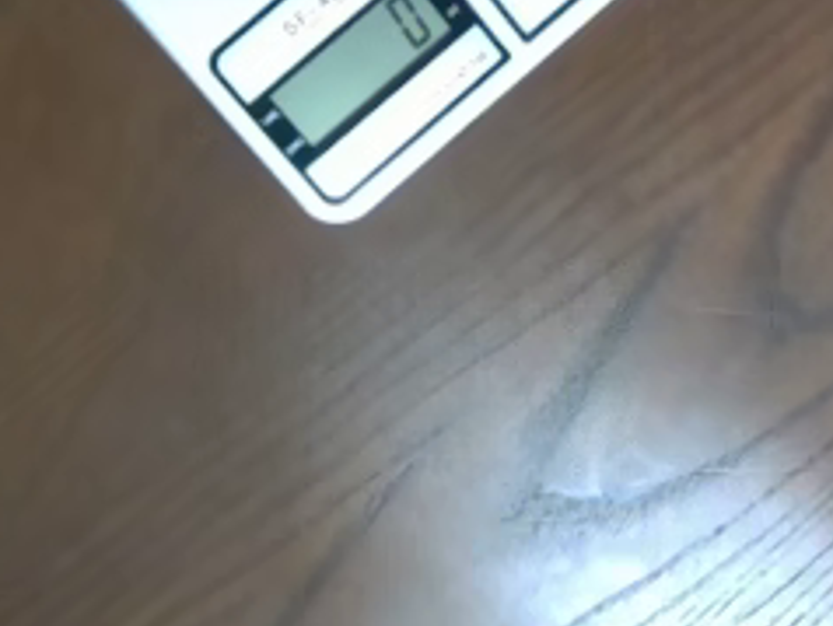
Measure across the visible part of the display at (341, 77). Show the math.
Real size: about 5.2 cm
Edges: (291, 120), (433, 1)
Apparent size = sqrt((433 - 291)^2 + (120 - 1)^2) = 185 px
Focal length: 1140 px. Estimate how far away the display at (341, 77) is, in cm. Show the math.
Distance from the camera = focal length * real size / apparent size = 1140 * 5.2 / 185 = 32.0 cm
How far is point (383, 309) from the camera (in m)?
0.34
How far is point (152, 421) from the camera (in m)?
0.34
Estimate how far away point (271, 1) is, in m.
0.31
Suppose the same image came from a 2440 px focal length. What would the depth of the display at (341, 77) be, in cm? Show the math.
Distance from the camera = focal length * real size / apparent size = 2440 * 5.2 / 185 = 68.6 cm
